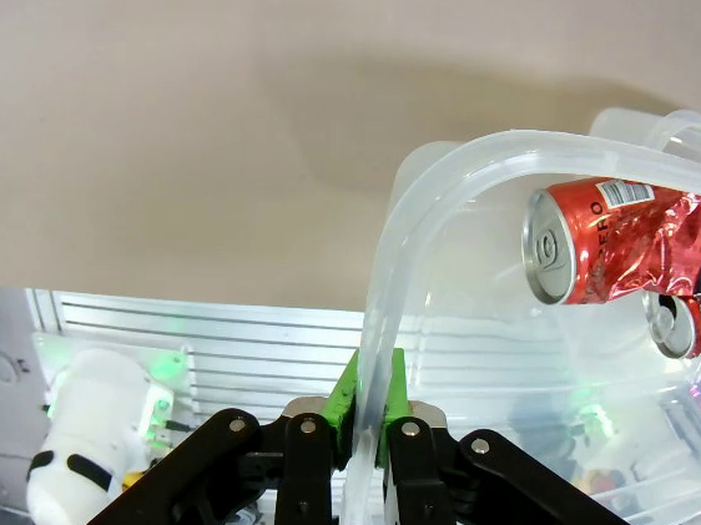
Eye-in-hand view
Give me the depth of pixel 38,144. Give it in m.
0.281

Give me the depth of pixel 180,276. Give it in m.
0.347

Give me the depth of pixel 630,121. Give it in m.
0.301

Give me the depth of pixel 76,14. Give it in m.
0.239

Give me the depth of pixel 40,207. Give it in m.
0.306

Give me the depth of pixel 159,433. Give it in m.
0.556

